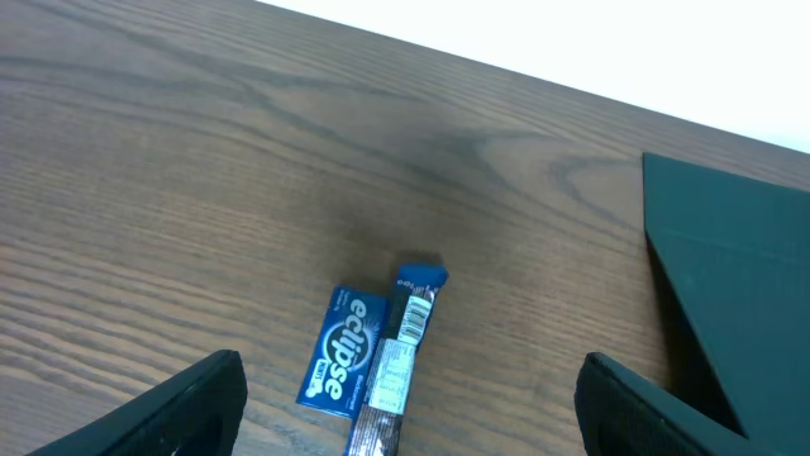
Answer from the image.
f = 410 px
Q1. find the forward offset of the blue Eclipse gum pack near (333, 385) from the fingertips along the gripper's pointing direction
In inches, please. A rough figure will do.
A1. About 4 inches.

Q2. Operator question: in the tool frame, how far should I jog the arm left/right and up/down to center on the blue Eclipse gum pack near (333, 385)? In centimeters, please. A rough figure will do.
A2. 5 centimeters left; 12 centimeters down.

